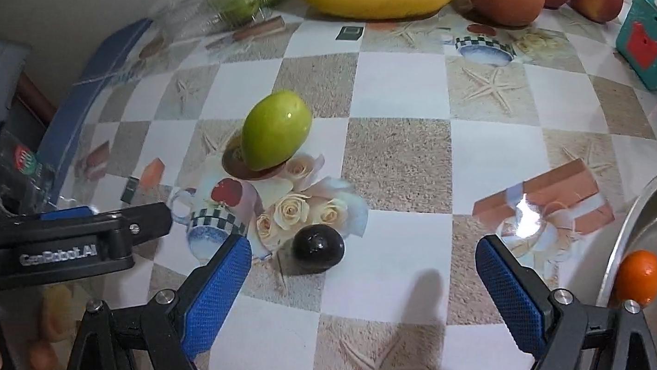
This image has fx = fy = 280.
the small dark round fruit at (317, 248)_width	2.6cm
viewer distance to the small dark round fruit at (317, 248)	13.2cm
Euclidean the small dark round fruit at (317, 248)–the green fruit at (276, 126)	7.2cm
